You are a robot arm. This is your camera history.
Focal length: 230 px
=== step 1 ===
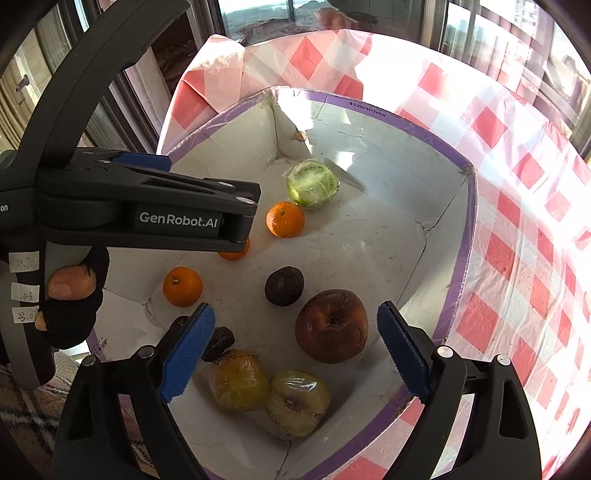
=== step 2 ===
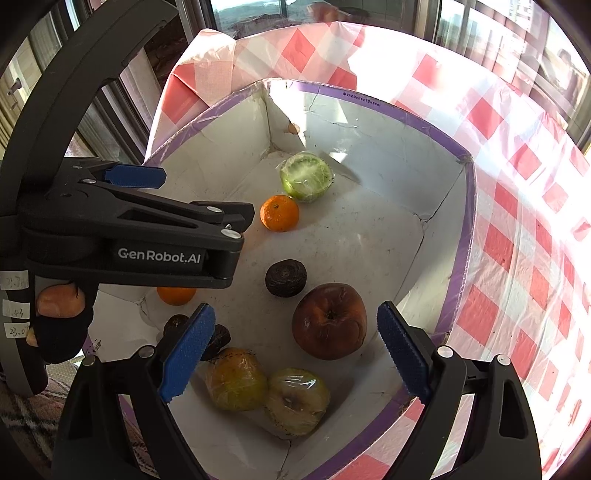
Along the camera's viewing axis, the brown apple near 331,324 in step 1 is 167 mm out.
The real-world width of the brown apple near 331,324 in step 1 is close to 60 mm.
